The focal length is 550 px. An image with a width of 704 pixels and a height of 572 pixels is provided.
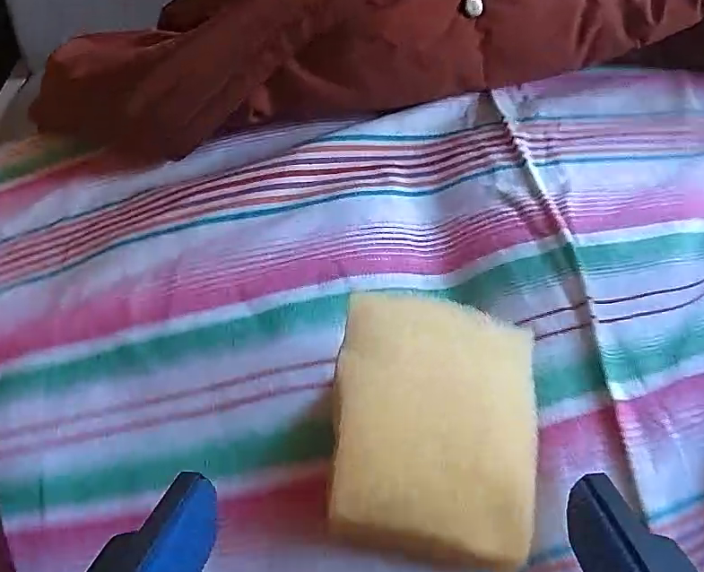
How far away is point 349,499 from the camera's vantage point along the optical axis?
0.401 ft

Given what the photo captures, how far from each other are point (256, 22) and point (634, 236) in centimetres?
16.8

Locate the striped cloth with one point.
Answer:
(135, 275)

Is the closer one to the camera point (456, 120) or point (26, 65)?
point (456, 120)

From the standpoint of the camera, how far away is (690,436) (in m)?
0.15

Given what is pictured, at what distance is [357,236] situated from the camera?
211 mm

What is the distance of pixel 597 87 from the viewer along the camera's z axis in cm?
25.3

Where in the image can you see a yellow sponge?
(436, 432)

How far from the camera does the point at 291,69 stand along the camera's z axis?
21.0cm

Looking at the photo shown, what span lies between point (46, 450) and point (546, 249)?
0.20m

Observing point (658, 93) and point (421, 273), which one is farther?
point (658, 93)

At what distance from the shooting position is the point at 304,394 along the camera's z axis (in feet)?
0.57

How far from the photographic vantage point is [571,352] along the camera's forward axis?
172 mm

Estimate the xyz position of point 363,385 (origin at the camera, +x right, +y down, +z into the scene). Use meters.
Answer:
(0.003, 0.025, 0.136)

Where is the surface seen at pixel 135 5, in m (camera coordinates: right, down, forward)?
(-0.310, -0.400, 0.670)

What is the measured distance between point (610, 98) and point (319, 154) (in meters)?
0.15

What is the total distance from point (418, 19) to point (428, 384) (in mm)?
148

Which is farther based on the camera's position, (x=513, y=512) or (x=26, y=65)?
(x=26, y=65)

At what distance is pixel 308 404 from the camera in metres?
0.17
